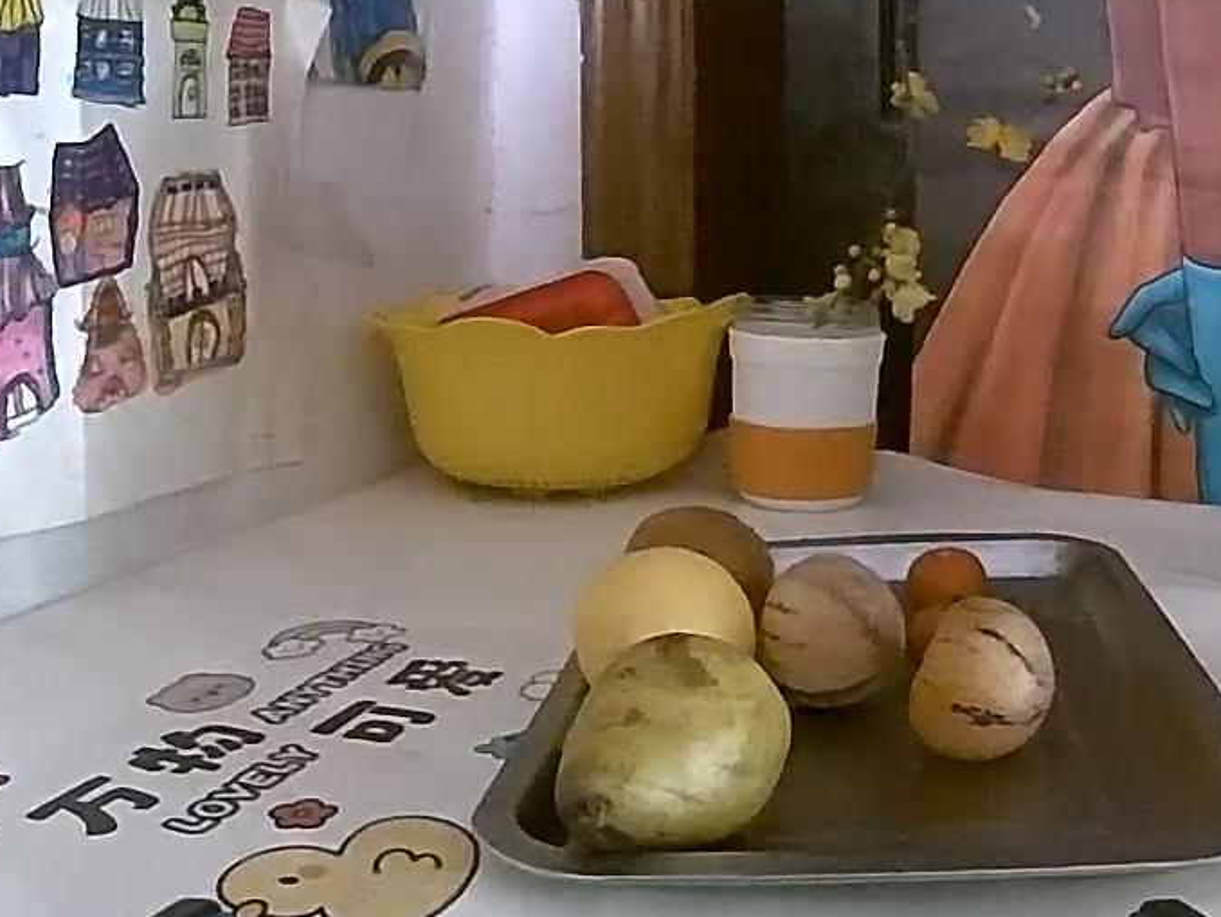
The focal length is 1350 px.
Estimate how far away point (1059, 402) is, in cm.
104.9
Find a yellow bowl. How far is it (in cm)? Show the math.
Pixel: (508, 408)
Edges: (404, 395), (710, 395)
Apparent span = 710 − 404 = 306 px
Physical span ≈ 16.8 cm
Depth = focal length × physical span ÷ apparent span = 1350 × 16.8 ÷ 306 = 74.1 cm
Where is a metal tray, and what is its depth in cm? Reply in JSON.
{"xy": [1139, 773], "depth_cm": 36.8}
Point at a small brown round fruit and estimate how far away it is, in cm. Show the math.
Pixel: (980, 699)
Edges: (954, 757), (1018, 610)
Apparent span = √((1018 − 954)² + (757 − 610)²) = 160 px
Physical span ≈ 4.6 cm
Depth = focal length × physical span ÷ apparent span = 1350 × 4.6 ÷ 160 = 38.8 cm
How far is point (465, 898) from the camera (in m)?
0.321
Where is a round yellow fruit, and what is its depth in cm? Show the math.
Pixel: (649, 593)
Edges: (573, 622), (743, 591)
Apparent span = √((743 − 573)² + (622 − 591)²) = 173 px
Physical span ≈ 5.4 cm
Depth = focal length × physical span ÷ apparent span = 1350 × 5.4 ÷ 173 = 42.1 cm
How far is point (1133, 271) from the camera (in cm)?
100.7
